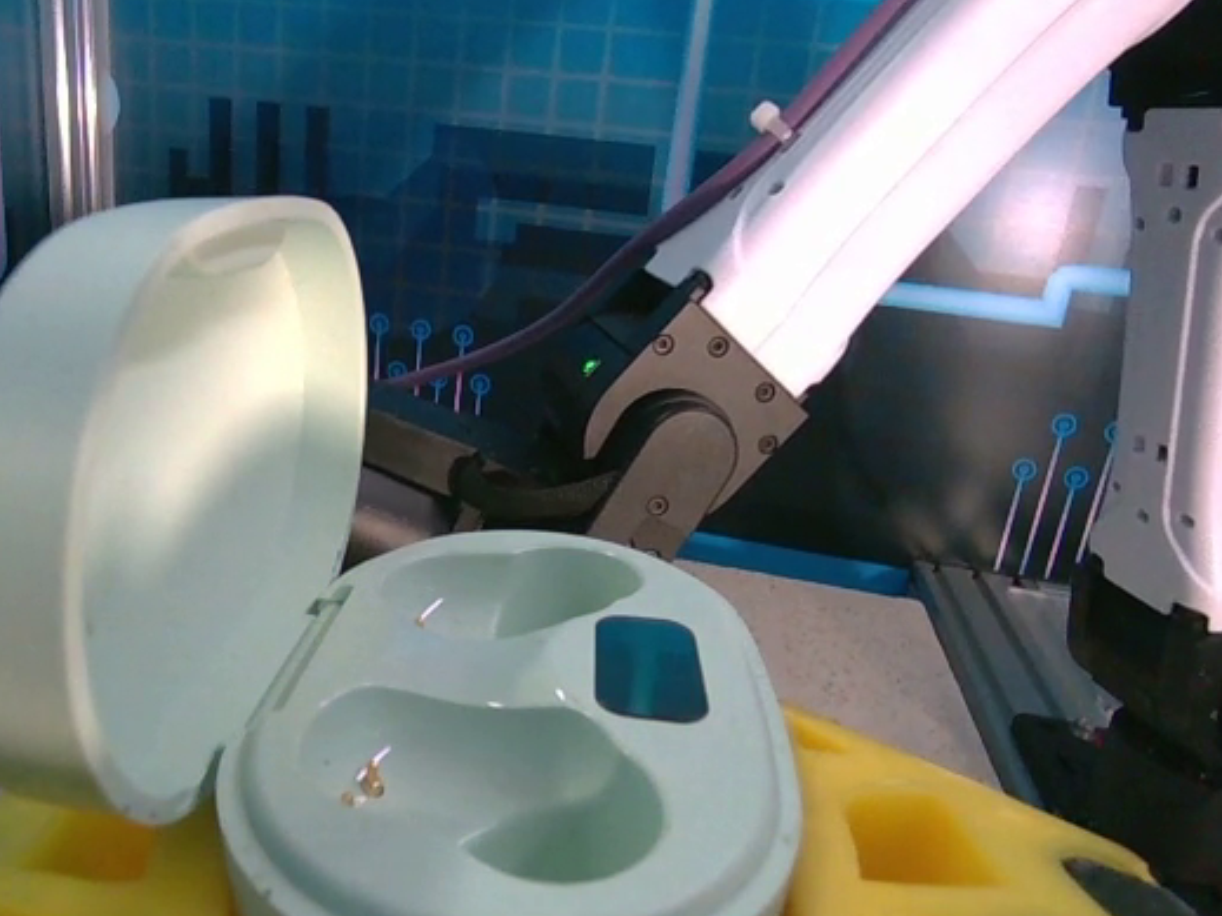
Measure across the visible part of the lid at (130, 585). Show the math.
True size ~ 4.7 cm
Opposite edges: (101, 806), (183, 201)
Size in the image = sqrt((183 - 101)**2 + (806 - 201)**2) = 611 px
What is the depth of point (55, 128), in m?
0.75
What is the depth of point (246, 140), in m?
0.76
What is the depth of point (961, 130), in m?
0.27
